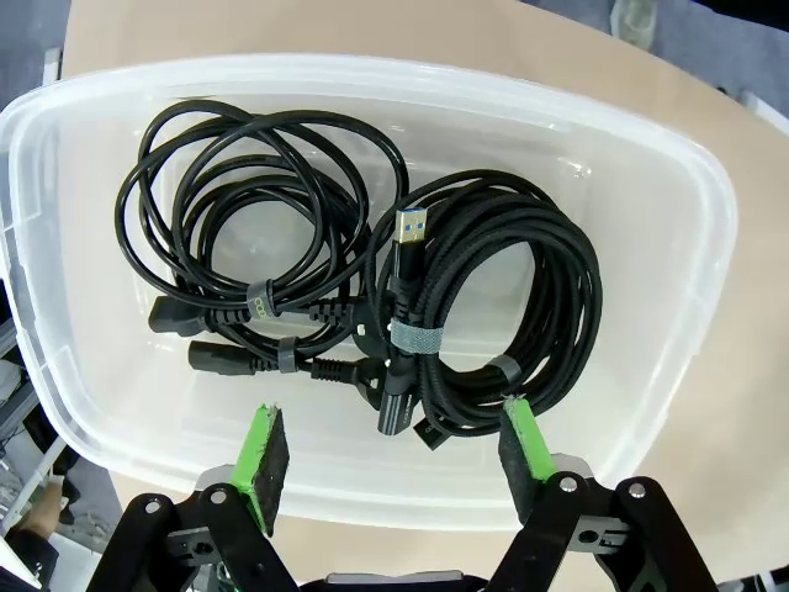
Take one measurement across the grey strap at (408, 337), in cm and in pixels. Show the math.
Actual size ≈ 2.2 cm
Endpoints: (391, 334), (440, 344)
Size in the image = sqrt((440 - 391)^2 + (344 - 334)^2) = 50 px
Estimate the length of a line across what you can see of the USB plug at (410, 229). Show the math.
Actual size ≈ 1.5 cm
Endpoints: (410, 209), (410, 243)
Size in the image = 243 - 209 = 34 px
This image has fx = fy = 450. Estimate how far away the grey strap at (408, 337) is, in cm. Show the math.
Distance from the camera = focal length * actual size / size in the image = 450 * 2.2 / 50 = 19.8 cm
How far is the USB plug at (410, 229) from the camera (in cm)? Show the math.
Distance from the camera = focal length * actual size / size in the image = 450 * 1.5 / 34 = 19.9 cm
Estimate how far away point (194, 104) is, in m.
0.174
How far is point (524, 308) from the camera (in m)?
0.282
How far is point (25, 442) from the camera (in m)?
1.430
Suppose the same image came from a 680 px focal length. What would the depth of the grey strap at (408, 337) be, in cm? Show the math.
Distance from the camera = focal length * actual size / size in the image = 680 * 2.2 / 50 = 29.9 cm
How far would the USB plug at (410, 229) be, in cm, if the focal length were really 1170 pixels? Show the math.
Distance from the camera = focal length * actual size / size in the image = 1170 * 1.5 / 34 = 51.6 cm
